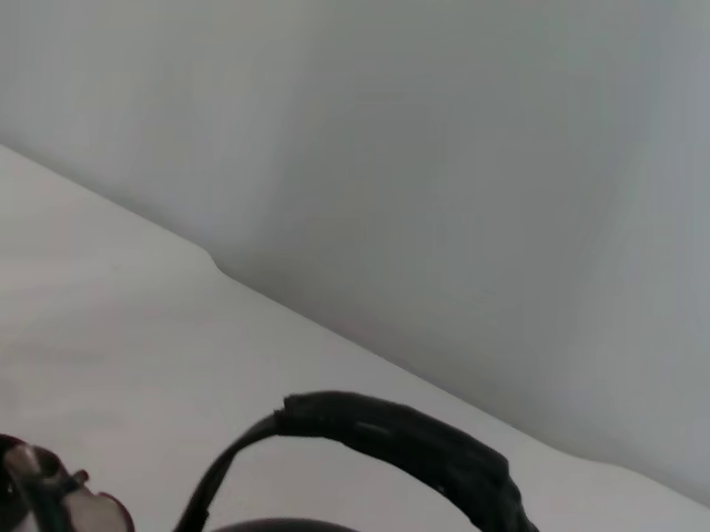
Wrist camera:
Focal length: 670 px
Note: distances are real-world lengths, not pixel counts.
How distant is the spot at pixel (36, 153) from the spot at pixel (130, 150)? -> 156 mm
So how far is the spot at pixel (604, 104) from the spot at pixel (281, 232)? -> 288 mm
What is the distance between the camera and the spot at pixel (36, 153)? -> 761 mm
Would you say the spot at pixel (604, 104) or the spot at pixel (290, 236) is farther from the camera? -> The spot at pixel (290, 236)
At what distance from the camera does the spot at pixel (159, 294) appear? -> 539 mm
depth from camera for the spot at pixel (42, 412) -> 381 mm
